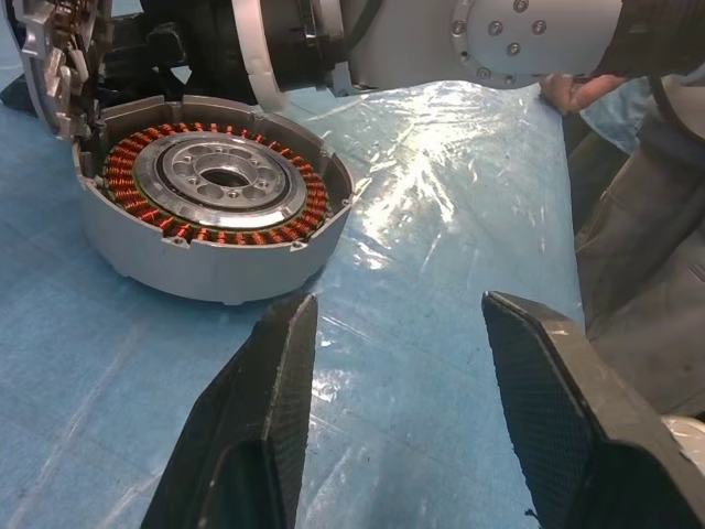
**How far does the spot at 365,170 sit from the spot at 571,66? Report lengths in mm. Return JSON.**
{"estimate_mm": 112}

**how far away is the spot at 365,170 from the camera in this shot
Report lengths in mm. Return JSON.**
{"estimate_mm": 248}

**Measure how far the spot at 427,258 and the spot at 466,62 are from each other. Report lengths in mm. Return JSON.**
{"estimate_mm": 88}

